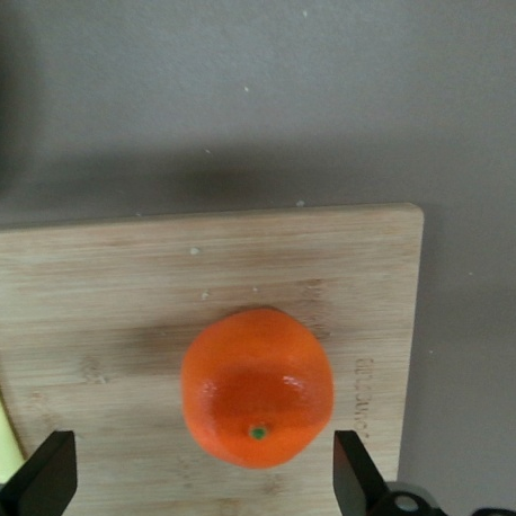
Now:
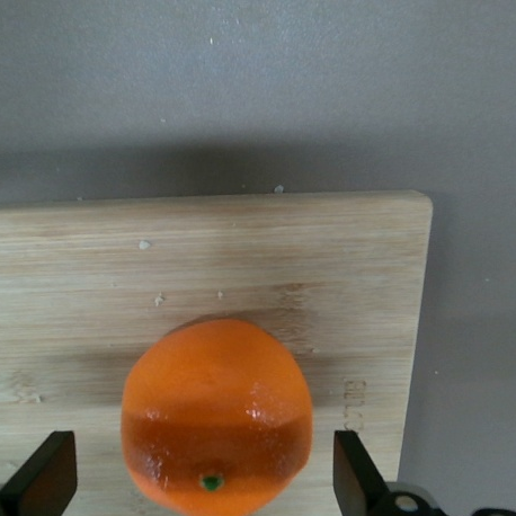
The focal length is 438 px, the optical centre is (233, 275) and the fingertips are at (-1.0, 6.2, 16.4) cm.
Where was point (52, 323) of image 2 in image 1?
[117, 316]
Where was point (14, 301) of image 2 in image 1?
[87, 298]
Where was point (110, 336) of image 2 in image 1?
[165, 325]
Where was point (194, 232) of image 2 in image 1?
[234, 240]
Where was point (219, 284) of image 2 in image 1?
[254, 281]
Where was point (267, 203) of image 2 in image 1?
[292, 215]
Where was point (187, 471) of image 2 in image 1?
[238, 425]
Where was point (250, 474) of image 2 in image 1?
[288, 427]
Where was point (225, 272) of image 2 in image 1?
[259, 271]
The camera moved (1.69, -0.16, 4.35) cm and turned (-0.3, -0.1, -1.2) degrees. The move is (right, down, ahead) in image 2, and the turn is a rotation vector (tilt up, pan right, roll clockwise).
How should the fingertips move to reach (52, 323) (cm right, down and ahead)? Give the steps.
Match in image 1: (117, 316)
Lens distortion: small
With the camera's turn undone = (117, 316) rotated by (0.3, 0.1, 1.2) degrees = (117, 311)
Parallax in x = 117 - 52 = 65 px
Pixels from centre = 117 - 233 = -116 px
Depth = (focal length · move right - pixels from centre · move ahead) / parallax = (438 · 1.69 - (-116) · 4.35) / 65 = (740.22 - (-504.6)) / 65 = 1244.82 / 65 = 19.2 cm
Right of the camera = (x - centre x) · depth / focal length = (52 - 233) · 19.2 / 438 = -7.9 cm
Down from the camera = (y - centre y) · depth / focal length = (323 - 275) · 19.2 / 438 = 2.1 cm
From the fingertips = (right, down, depth) - fingertips = (-7.9, 2.1, 19.2) - (-1.0, 6.2, 16.4) = (-6.9, -4.1, 2.8) cm
Is that point where the fingertips would close? no
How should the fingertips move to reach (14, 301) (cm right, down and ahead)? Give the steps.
Match in image 1: (87, 298)
Lens distortion: small
With the camera's turn undone = (87, 298) rotated by (0.3, 0.1, 1.2) degrees = (87, 293)
Parallax in x = 87 - 14 = 73 px
Pixels from centre = 87 - 233 = -146 px
Depth = (focal length · move right - pixels from centre · move ahead) / parallax = (438 · 1.69 - (-146) · 4.35) / 73 = (740.22 - (-635.1)) / 73 = 1375.32 / 73 = 18.8 cm
Right of the camera = (x - centre x) · depth / focal length = (14 - 233) · 18.8 / 438 = -9.4 cm
Down from the camera = (y - centre y) · depth / focal length = (301 - 275) · 18.8 / 438 = 1.1 cm
From the fingertips = (right, down, depth) - fingertips = (-9.4, 1.1, 18.8) - (-1.0, 6.2, 16.4) = (-8.4, -5.1, 2.4) cm
Is that point where the fingertips would close? no
